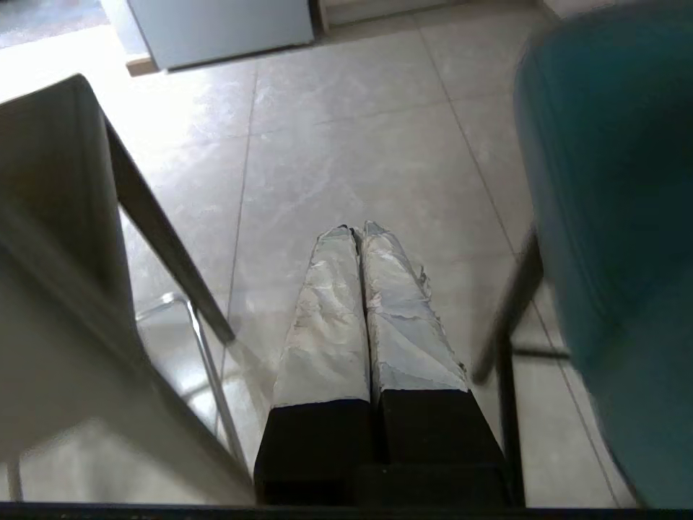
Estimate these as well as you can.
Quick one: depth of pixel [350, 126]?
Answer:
141.3 cm
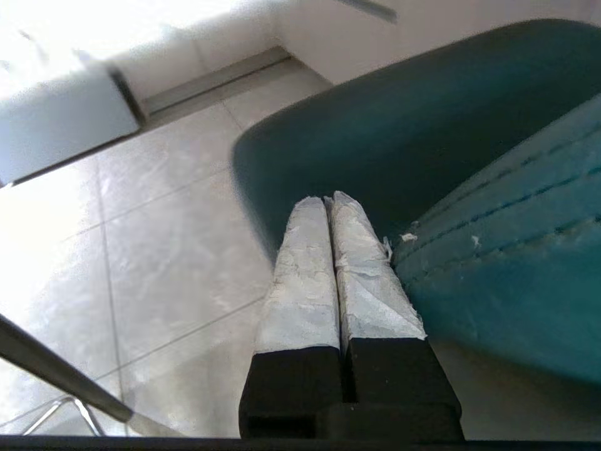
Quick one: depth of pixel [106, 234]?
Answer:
135.6 cm
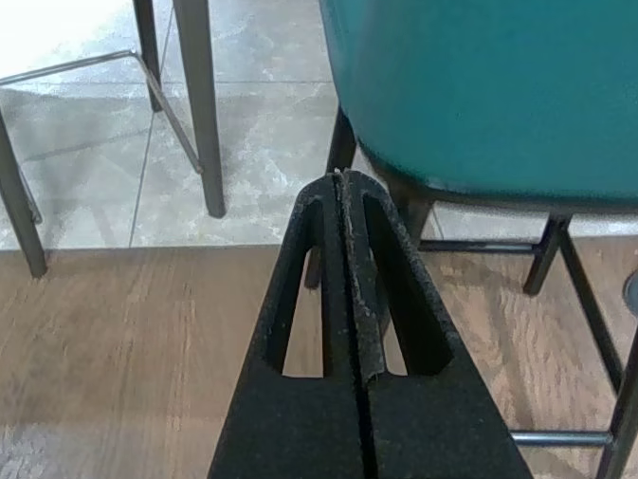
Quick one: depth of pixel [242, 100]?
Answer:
153.9 cm
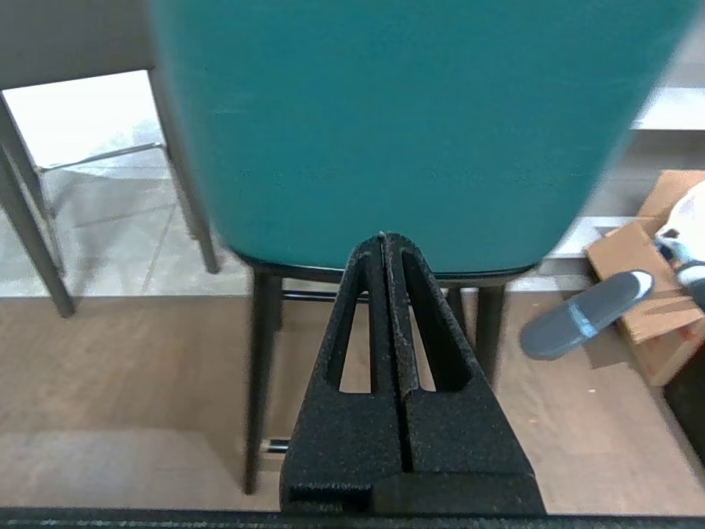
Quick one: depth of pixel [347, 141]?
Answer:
32.9 cm
